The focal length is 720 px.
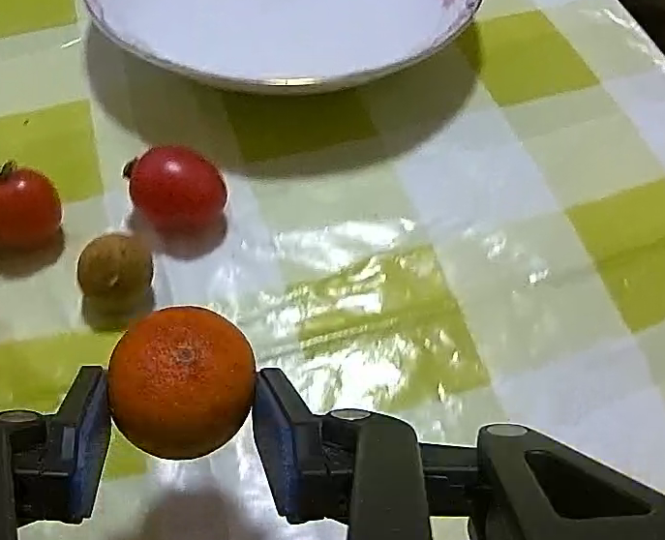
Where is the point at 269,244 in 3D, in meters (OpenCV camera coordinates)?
(-0.022, -0.009, 0.250)

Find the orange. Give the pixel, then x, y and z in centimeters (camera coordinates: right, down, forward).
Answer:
[181, 381], at (-2.8, 2.1, 13.2)

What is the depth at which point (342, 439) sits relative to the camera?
4.13 inches

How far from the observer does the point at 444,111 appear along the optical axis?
11.38 inches

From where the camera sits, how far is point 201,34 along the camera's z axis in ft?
0.983

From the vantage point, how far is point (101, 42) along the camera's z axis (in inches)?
12.05

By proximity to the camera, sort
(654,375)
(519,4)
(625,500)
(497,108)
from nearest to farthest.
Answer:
(625,500)
(654,375)
(497,108)
(519,4)

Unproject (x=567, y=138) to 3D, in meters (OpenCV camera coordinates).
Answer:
(0.099, -0.052, 0.283)

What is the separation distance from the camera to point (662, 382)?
225 mm

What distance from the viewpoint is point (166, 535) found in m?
0.192

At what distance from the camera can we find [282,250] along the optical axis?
24.9 cm

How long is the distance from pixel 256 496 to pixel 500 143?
16.6 centimetres

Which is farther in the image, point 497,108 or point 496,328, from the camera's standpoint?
point 497,108

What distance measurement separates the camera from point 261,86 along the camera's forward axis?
0.250 m

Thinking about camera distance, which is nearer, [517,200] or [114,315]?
[114,315]

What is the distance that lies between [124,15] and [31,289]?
0.436 ft

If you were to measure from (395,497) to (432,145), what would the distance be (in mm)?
215
